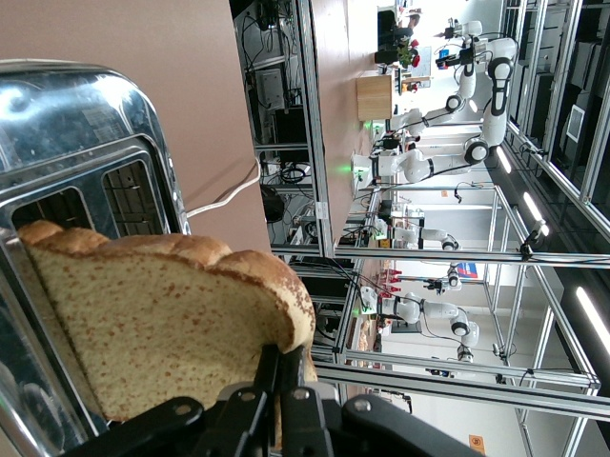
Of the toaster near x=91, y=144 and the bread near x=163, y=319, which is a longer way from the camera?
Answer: The toaster.
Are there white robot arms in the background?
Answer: Yes, there are
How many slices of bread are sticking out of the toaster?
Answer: One
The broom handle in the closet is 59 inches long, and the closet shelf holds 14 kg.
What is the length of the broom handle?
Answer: 59 inches
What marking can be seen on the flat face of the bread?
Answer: Small brownish specks
